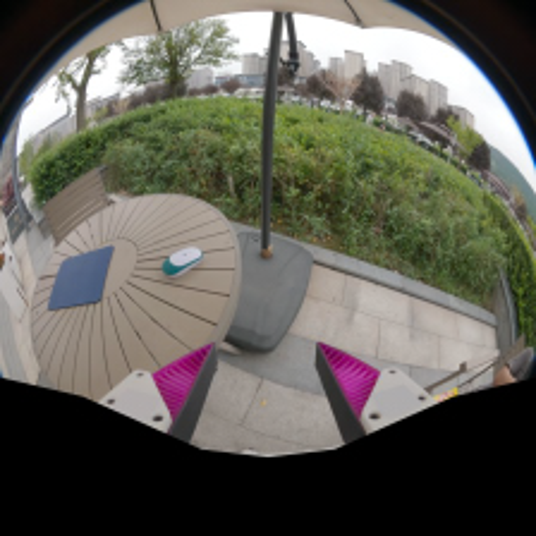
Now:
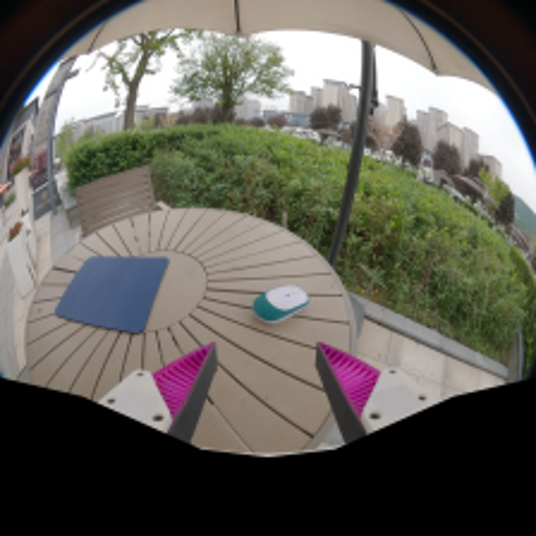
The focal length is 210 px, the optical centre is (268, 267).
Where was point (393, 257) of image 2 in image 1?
[341, 203]
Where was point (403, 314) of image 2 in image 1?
[356, 257]
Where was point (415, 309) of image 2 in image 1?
[371, 252]
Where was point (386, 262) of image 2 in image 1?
[335, 208]
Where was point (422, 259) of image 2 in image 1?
[373, 203]
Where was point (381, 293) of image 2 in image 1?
[333, 239]
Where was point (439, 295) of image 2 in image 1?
[395, 237]
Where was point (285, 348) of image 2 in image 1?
[183, 292]
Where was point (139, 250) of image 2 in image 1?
[94, 244]
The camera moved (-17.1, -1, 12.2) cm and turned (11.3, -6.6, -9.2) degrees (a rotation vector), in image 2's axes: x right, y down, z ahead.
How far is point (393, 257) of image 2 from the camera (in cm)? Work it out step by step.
In image 1: (341, 203)
Lens distortion: too large to triangulate
Depth by eye ~ 144.5 cm
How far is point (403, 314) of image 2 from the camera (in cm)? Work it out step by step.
In image 1: (356, 257)
Lens distortion: too large to triangulate
Depth by eye ~ 139.4 cm
